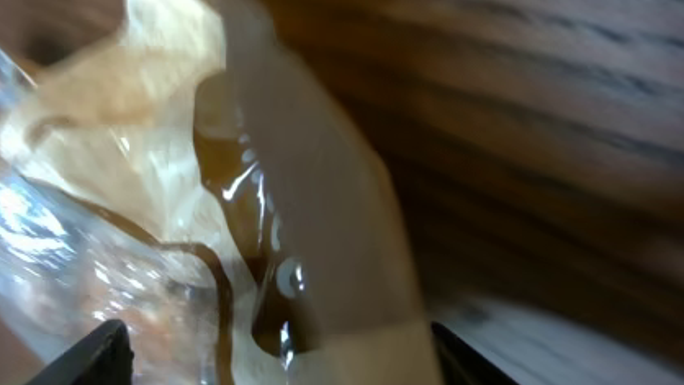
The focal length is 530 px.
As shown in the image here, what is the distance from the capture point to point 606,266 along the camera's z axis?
9.7cm

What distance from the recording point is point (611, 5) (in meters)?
0.083

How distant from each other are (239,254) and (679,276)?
0.290 feet

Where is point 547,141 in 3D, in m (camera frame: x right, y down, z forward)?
(0.034, -0.009, 0.095)

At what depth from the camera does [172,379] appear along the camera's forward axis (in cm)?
15.8

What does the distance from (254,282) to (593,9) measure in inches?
3.63

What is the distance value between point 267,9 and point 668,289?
0.092m

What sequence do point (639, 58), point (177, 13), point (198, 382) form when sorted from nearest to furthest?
point (639, 58) → point (177, 13) → point (198, 382)

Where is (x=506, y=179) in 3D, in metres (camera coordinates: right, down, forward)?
(0.029, -0.003, 0.101)

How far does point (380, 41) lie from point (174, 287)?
0.089 meters

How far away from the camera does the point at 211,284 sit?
140 mm

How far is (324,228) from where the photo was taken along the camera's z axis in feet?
0.395

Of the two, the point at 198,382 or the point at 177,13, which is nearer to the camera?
the point at 177,13

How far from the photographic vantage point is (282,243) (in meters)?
0.125

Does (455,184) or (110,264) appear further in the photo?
(110,264)

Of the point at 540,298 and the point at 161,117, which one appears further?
the point at 161,117

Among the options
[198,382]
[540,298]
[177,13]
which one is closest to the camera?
[540,298]

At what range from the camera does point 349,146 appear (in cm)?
11.6

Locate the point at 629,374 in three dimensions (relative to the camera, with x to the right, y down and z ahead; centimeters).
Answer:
(4.9, 3.1, 10.1)

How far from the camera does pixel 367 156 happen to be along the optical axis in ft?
0.378

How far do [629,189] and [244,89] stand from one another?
7.8 centimetres

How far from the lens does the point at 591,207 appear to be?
0.095m

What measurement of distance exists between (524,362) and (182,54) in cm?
10.3
